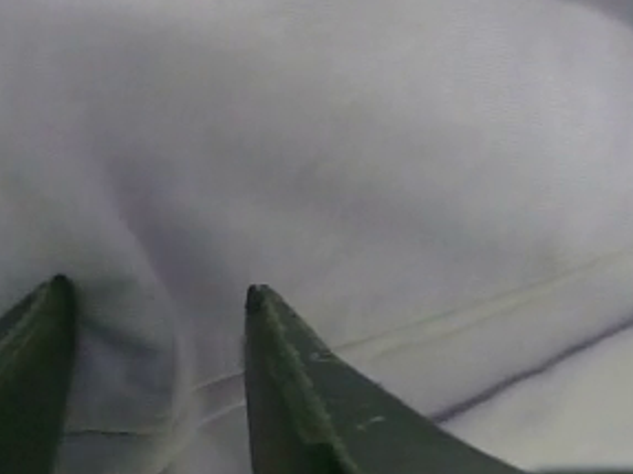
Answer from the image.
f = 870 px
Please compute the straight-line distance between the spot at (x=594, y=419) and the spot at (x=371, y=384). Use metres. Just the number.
0.112
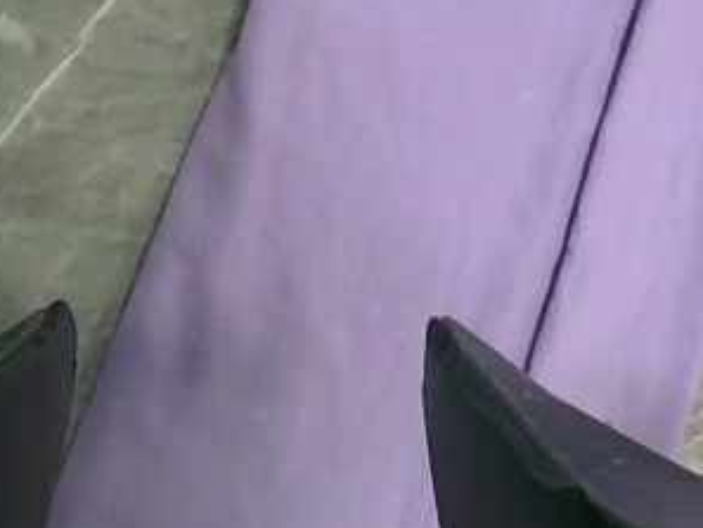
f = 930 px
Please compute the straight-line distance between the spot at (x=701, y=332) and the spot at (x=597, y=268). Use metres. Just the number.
0.081
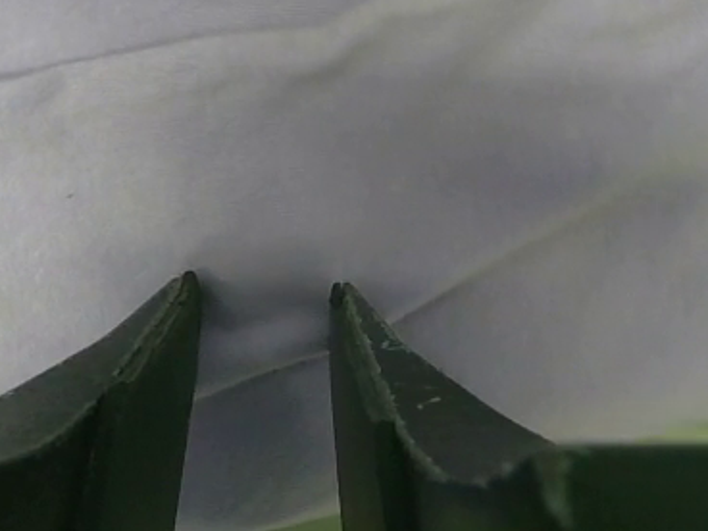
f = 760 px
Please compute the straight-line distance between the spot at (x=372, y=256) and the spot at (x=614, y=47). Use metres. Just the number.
0.067
